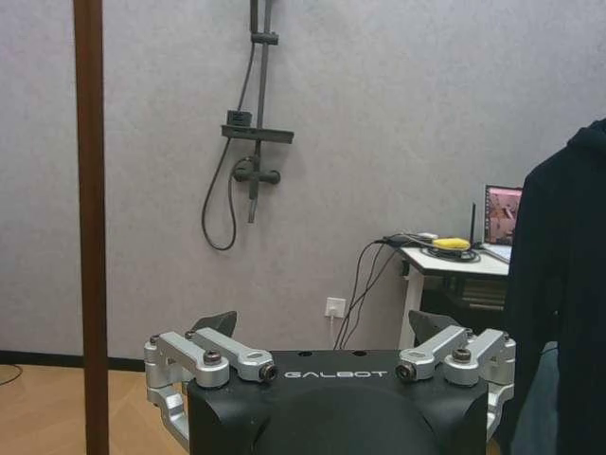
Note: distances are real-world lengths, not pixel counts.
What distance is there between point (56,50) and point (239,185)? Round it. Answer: 0.9 m or so.
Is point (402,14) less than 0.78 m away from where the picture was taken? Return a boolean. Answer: False
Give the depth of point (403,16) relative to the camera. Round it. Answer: Somewhere near 1.5 m.
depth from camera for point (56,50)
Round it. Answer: Around 1.5 m.
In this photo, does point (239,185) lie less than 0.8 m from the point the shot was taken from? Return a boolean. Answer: False
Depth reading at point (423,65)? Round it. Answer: 1.5 m.
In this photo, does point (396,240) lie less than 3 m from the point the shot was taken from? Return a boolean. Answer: True
